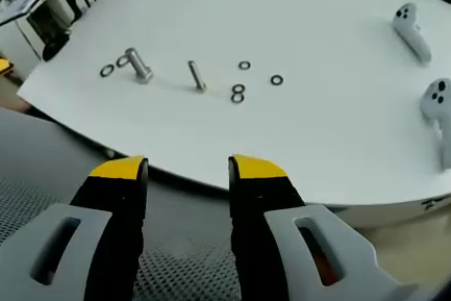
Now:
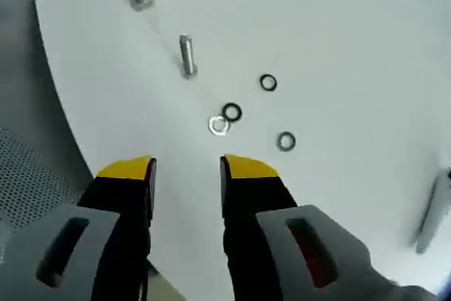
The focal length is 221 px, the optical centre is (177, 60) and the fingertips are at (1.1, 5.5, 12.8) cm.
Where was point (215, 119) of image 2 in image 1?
[232, 97]
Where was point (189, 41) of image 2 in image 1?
[194, 63]
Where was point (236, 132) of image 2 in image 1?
[247, 95]
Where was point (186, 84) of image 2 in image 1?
[204, 95]
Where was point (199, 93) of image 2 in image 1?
[213, 94]
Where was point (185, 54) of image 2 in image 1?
[195, 73]
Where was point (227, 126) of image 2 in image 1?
[240, 95]
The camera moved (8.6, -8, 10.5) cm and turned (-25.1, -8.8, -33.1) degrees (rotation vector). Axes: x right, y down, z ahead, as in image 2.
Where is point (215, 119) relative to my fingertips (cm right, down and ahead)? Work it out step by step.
Same point in image 1: (232, 97)
Lens distortion: small
Corrected for the turn = (232, 97) rotated by (25.1, 8.8, 33.1) degrees = (265, 39)
Shift in y = 39 - 119 = -80 px
Pixels from centre = 39 - 60 = -21 px
Depth = (focal length × move down - pixels from centre × move ahead) / shift = (221 × (-8) - (-21) × 10.5) / (-80) = (-1768 - (-220.5)) / (-80) = -1547.5 / (-80) = 19.3 cm
Right of the camera ≈ 3.5 cm
Down from the camera ≈ 5.3 cm
Offset = (right, down, depth) - fingertips = (3.5, 5.3, 19.3) - (1.1, 5.5, 12.8) = (2.4, -0.2, 6.5) cm
Between the fingers? no
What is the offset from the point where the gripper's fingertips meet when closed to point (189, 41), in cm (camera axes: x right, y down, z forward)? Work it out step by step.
Same point in image 1: (194, 63)
Lens distortion: small
Corrected for the turn = (194, 63) rotated by (25.1, 8.8, 33.1) degrees = (255, -14)
Shift in x = 255 - 189 = 66 px
Pixels from centre = 255 - 177 = 78 px
Depth = (focal length × move right - pixels from centre × move ahead) / shift = (221 × 8.6 - 78 × 10.5) / 66 = (1900.6 - 819) / 66 = 1081.6 / 66 = 16.4 cm
Right of the camera = (x - centre x) × depth / focal length = (189 - 177) × 16.4 / 221 = 0.9 cm
Down from the camera = (y - centre y) × depth / focal length = (41 - 60) × 16.4 / 221 = -1.4 cm
Offset = (right, down, depth) - fingertips = (0.9, -1.4, 16.4) - (1.1, 5.5, 12.8) = (-0.2, -6.9, 3.6) cm
Between the fingers? no
